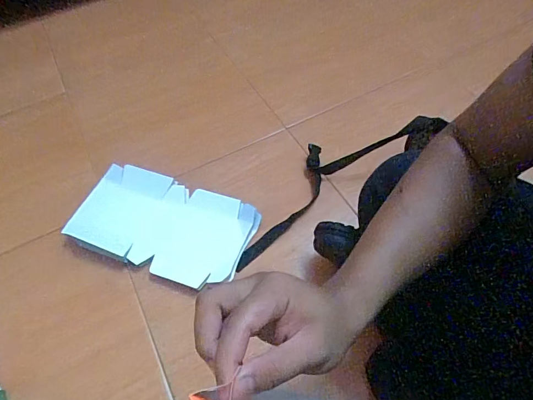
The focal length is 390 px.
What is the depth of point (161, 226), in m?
0.685
